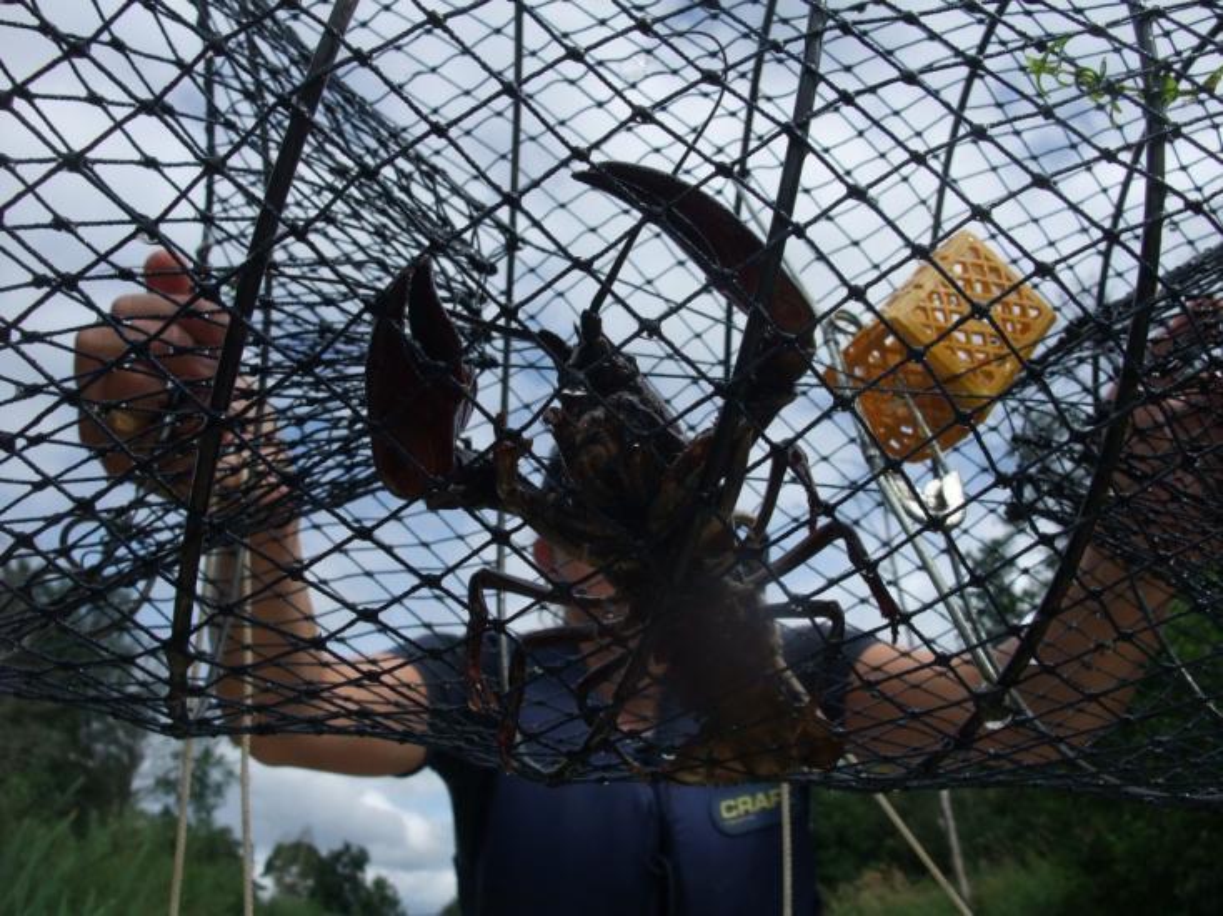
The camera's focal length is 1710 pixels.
The yellow bait container is at a depth of 18.7 inches.
Measured from the camera, the crayfish is 16.8 inches away.
The Euclidean distance from the yellow bait container @ <943, 348> to the crayfish @ <632, 508> measures 4.2 inches.
The surface at <1015, 300> lies at roughly 19.0 inches from the camera.
Measured from the camera, the surface at <762, 643> is 17.6 inches away.
